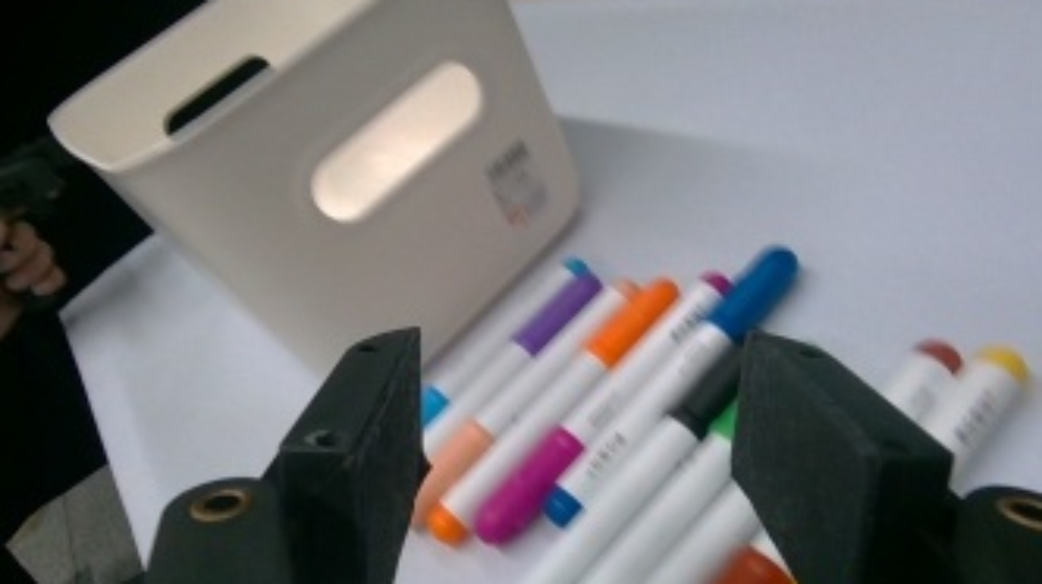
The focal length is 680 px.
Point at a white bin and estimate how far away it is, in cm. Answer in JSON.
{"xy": [321, 133], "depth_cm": 24.8}
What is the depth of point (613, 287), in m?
0.290
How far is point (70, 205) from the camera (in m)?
0.607
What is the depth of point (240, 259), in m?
0.256
